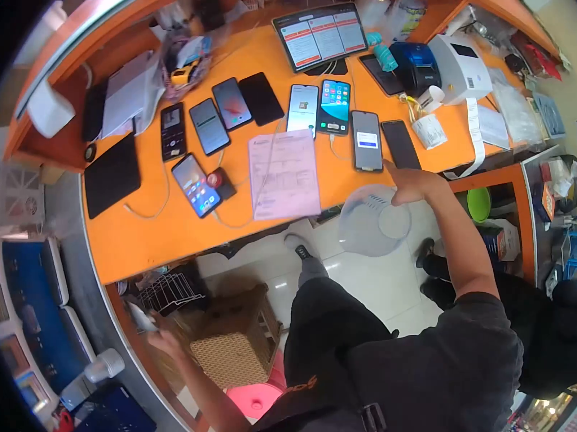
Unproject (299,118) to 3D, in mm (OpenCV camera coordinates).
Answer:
(23, -246, 522)

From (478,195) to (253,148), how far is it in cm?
131.7

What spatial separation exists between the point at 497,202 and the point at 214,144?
159.8 centimetres

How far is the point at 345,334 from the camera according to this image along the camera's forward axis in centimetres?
47.9

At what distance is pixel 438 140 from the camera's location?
18.66 inches

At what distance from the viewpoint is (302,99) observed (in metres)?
0.522

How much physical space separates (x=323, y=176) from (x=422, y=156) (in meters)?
0.302

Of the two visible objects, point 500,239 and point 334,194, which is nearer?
point 334,194

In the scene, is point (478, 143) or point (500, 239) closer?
point (478, 143)

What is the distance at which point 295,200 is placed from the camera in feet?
1.709

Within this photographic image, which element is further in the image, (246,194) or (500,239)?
(500,239)

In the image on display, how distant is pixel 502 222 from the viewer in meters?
0.855

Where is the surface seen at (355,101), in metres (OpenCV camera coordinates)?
(0.175, -0.317, 0.533)

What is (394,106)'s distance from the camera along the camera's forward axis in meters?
0.529

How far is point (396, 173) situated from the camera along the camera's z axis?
0.404m

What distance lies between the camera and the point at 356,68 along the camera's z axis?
539 millimetres

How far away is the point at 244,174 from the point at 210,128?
164 millimetres

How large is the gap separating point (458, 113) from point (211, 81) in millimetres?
825

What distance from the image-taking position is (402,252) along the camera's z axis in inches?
53.58

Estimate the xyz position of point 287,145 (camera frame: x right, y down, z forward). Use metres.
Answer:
(-0.006, -0.170, 0.520)

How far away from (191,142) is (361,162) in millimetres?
440
